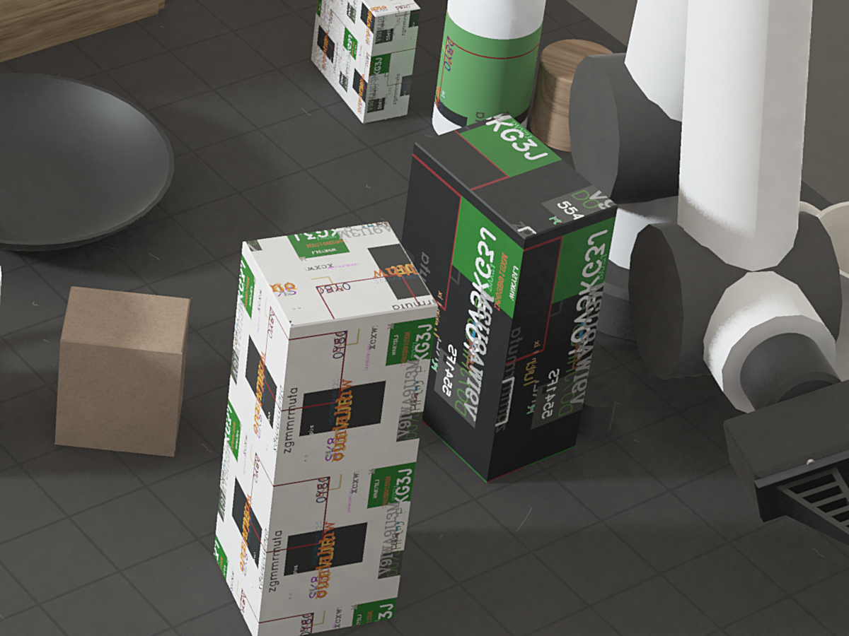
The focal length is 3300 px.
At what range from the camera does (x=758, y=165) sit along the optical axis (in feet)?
5.622

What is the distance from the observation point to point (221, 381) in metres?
1.798

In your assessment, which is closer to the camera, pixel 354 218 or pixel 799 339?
pixel 799 339

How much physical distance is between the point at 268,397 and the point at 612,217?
9.09 inches

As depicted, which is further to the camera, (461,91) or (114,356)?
(461,91)

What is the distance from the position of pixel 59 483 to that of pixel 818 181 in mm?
1953

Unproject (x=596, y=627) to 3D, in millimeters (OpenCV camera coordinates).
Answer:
(87, 157, 1675)

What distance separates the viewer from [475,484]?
5.751 feet

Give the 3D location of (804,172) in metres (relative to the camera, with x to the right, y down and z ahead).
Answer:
(0.411, -0.158, 3.568)

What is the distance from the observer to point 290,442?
1.561m

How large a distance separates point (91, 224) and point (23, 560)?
0.285 m

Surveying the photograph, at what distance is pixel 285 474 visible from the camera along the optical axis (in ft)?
5.160

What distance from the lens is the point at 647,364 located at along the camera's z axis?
178.4 cm

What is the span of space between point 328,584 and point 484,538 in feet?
0.396

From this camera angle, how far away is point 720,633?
1.681 metres

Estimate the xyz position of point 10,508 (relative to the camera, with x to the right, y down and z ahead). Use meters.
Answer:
(-0.213, 0.098, 1.698)

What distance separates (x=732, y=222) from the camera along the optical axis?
1.727 m

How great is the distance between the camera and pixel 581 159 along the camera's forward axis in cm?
184.6

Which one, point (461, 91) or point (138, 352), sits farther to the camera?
point (461, 91)

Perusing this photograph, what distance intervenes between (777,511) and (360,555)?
0.208m

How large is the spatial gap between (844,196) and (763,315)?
1860mm
